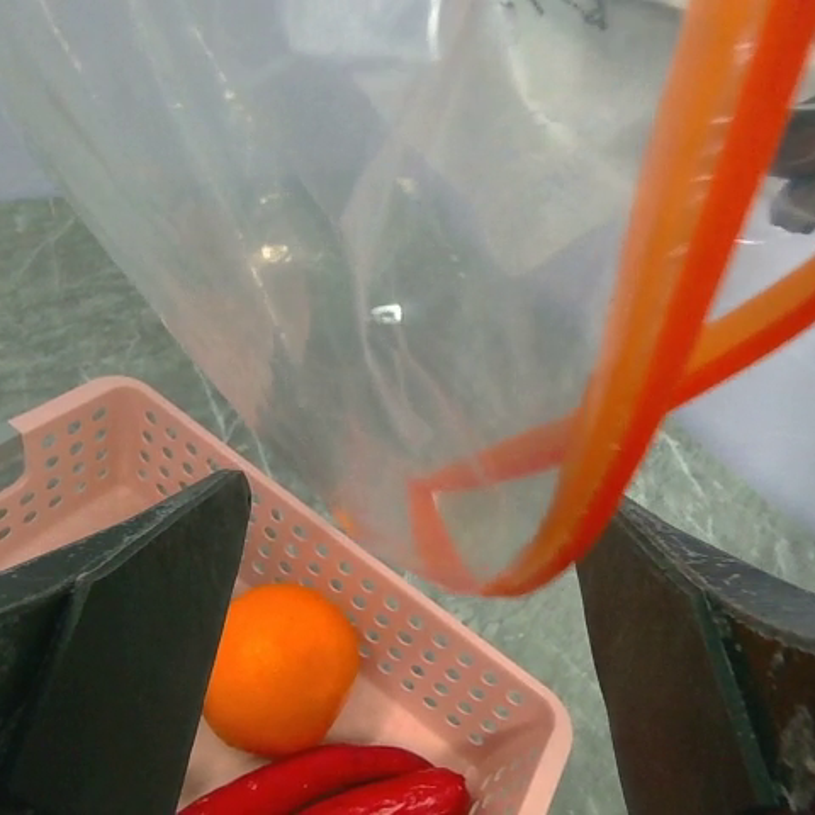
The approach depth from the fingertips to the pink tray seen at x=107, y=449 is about 13.6 cm.
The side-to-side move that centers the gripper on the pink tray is 18.3 cm left.
